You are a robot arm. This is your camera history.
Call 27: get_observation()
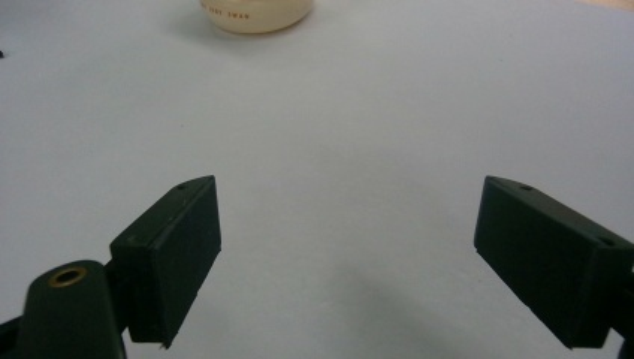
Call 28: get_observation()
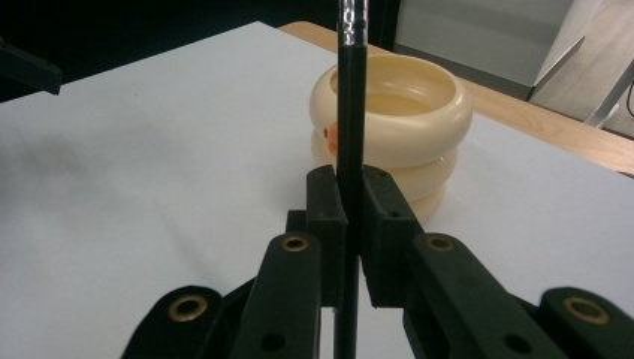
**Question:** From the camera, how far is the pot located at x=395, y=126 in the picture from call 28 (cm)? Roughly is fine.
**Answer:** 18 cm

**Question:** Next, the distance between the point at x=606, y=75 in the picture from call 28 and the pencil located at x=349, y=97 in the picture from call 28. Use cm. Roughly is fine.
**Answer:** 221 cm

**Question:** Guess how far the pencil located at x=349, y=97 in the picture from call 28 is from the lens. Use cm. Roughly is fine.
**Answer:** 8 cm

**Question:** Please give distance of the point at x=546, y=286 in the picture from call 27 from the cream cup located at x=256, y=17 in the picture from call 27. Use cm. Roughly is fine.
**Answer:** 26 cm

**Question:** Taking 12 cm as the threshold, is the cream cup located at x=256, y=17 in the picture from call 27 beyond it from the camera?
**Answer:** yes

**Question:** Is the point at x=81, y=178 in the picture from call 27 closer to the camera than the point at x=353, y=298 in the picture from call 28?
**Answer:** no

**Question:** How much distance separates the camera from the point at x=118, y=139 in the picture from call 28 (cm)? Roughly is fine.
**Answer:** 33 cm

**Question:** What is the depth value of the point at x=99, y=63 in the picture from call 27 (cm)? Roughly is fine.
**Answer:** 26 cm

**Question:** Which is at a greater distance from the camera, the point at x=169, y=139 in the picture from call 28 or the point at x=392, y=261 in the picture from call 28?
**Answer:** the point at x=169, y=139 in the picture from call 28

